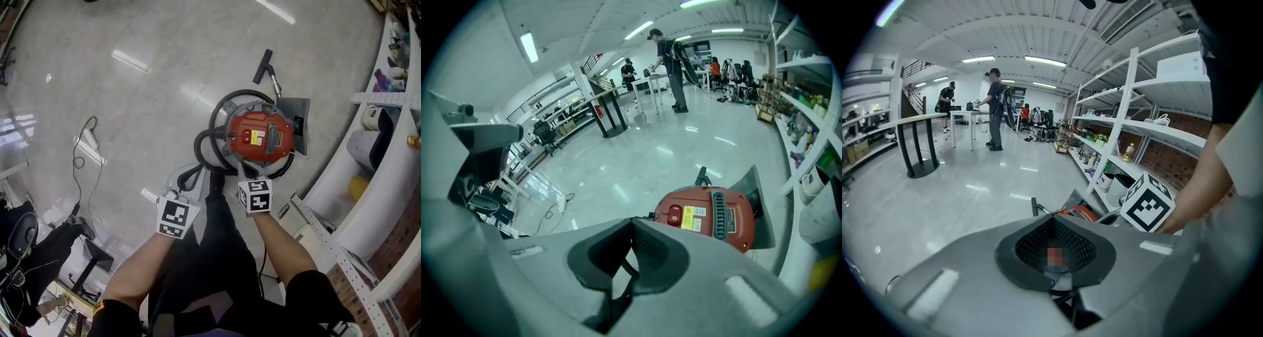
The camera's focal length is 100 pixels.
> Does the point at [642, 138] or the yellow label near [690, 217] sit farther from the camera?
the point at [642, 138]
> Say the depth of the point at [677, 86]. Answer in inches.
54.5 inches
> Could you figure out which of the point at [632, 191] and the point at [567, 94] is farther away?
the point at [567, 94]
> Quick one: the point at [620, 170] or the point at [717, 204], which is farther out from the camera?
the point at [620, 170]
